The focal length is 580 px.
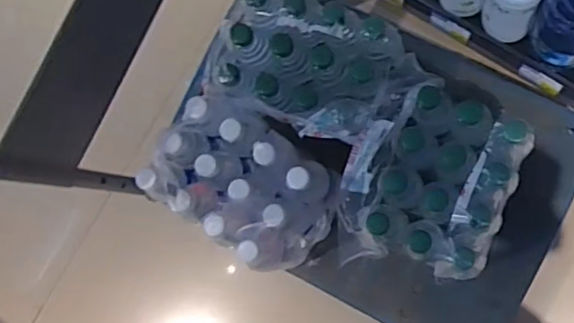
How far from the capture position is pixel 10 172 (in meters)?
0.726

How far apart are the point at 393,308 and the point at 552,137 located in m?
0.402

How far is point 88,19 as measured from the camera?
2.255ft

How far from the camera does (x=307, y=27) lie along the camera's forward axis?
2.787 ft

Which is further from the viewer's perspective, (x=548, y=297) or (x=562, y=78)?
(x=548, y=297)

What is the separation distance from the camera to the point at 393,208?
2.851ft

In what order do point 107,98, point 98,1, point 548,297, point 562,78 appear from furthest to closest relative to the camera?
point 548,297
point 562,78
point 107,98
point 98,1

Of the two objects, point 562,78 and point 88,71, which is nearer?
point 88,71

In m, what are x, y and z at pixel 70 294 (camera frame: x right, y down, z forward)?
(-0.444, 0.286, 1.311)

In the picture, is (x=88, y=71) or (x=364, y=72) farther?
(x=364, y=72)

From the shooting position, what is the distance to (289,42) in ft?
2.806

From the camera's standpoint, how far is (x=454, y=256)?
747 millimetres

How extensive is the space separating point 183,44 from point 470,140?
0.732 meters

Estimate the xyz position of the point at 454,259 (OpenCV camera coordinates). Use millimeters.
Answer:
(227, 132, 747)

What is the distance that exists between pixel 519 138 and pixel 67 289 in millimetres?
990

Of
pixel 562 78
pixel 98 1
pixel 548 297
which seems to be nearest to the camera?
pixel 98 1

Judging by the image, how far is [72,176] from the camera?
83.0cm

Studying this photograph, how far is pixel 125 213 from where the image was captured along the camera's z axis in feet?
4.408

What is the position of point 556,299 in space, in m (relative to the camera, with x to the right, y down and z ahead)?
(0.514, 0.263, 1.020)

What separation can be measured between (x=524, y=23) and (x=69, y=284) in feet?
3.404

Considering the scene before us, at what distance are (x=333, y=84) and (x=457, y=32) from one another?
0.295m

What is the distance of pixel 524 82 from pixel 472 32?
12.5cm

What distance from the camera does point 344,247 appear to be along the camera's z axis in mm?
836
